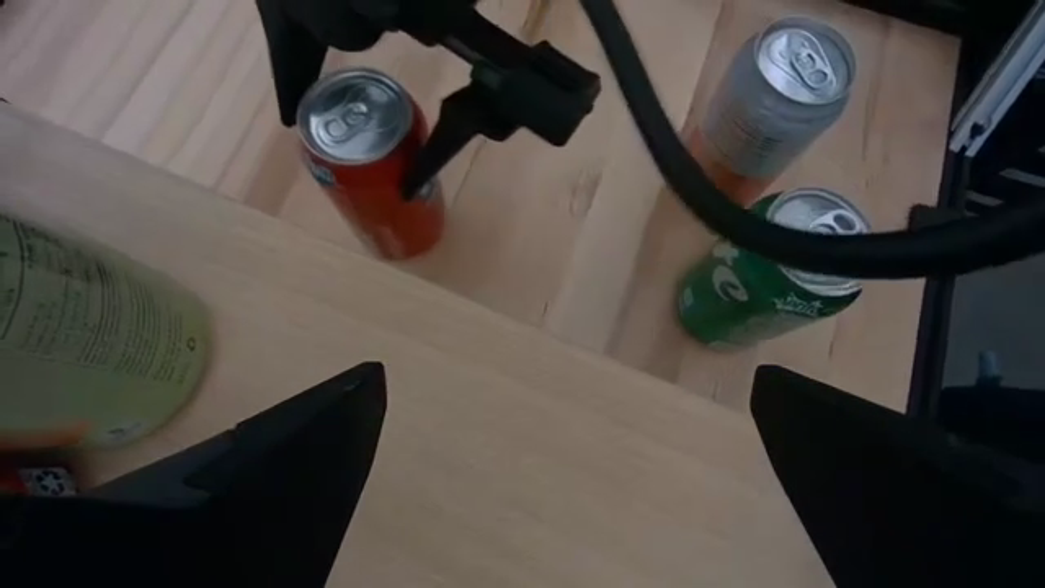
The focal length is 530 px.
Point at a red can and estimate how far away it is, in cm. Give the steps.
Pixel: (361, 116)
Endpoints: (315, 178), (415, 155)
Apparent span = sqrt((415 - 315)^2 + (178 - 155)^2) = 103 px
Physical span: about 5.0 cm
Distance = focal length * physical span / apparent span = 530 * 5.0 / 103 = 25.7 cm
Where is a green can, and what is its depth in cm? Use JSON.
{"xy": [748, 299], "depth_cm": 26.2}
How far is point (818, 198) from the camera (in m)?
0.247
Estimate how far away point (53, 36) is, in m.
0.387
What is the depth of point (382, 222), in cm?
29.8
